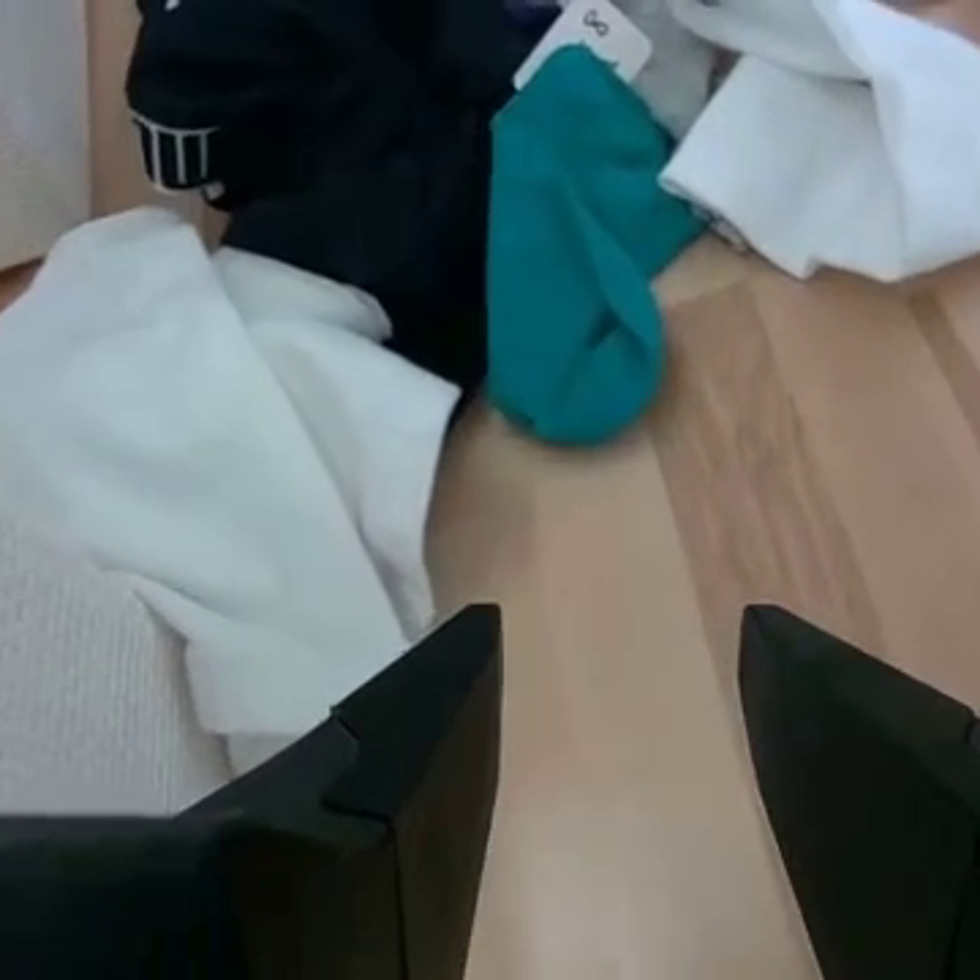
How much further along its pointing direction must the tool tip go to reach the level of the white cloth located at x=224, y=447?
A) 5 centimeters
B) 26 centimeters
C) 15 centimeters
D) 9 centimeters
C
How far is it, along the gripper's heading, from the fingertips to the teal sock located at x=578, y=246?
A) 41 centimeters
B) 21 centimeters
B
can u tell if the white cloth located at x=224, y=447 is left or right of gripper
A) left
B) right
A
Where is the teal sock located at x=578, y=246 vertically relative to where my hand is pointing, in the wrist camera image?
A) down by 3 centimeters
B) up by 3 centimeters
B
